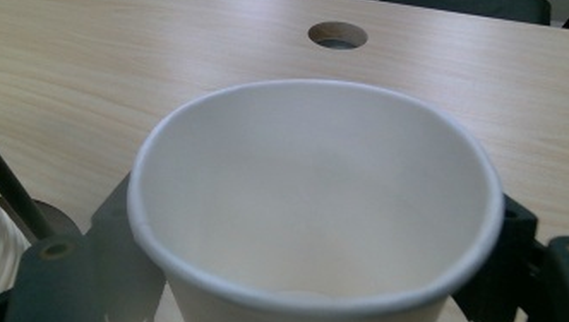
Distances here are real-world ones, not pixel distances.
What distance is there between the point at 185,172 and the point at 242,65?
205 millimetres

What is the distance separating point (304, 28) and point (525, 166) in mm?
196

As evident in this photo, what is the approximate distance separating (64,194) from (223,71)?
0.447 feet

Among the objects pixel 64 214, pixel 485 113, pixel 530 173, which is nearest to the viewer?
pixel 64 214

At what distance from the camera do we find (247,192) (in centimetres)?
9.4

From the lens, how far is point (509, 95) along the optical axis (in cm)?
25.7

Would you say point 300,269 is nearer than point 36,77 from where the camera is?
Yes

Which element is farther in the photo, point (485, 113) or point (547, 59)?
point (547, 59)

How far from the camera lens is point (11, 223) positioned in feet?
0.368

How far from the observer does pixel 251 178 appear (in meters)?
0.094

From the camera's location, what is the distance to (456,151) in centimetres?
7.4

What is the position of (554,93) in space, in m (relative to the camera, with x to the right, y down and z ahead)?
(0.182, -0.046, 0.261)

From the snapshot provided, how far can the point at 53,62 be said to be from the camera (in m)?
0.269

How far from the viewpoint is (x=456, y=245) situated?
7.1 centimetres

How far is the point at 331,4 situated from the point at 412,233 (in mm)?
316

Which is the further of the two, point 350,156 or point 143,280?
point 350,156

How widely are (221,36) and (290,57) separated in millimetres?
65

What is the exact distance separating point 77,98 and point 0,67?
8.3cm

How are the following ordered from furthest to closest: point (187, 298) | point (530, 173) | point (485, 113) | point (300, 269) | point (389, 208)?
point (485, 113) → point (530, 173) → point (300, 269) → point (389, 208) → point (187, 298)

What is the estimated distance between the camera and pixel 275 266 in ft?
0.358

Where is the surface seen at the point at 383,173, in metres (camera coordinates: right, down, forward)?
(0.023, 0.003, 0.089)

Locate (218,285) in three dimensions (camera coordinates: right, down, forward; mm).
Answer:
(-9, 17, 50)

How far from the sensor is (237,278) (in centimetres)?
10.2
